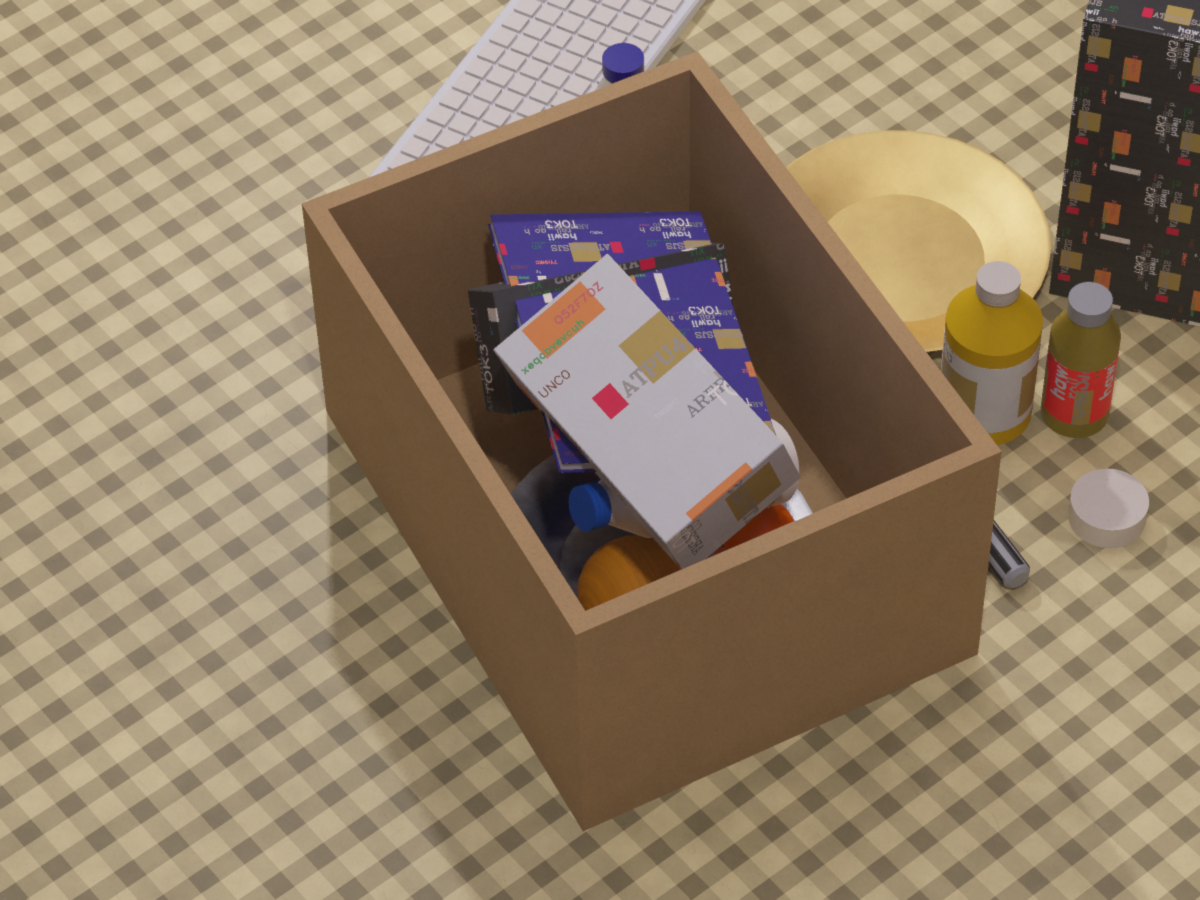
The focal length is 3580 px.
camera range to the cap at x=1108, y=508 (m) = 2.5
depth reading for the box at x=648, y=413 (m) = 2.3
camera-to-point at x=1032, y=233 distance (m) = 2.6
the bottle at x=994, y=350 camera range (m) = 2.4
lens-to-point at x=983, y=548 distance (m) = 2.3
